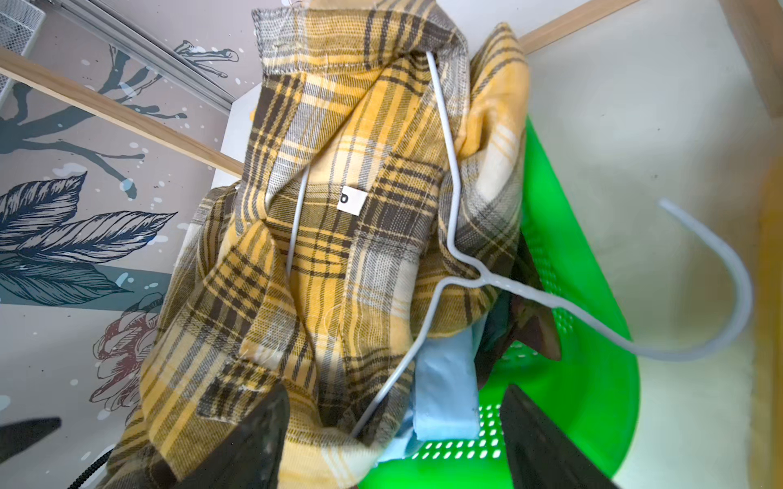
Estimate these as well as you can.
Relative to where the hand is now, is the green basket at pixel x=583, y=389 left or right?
right
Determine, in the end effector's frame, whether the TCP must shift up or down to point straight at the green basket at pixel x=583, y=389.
down
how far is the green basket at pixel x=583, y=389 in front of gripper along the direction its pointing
1.1 inches
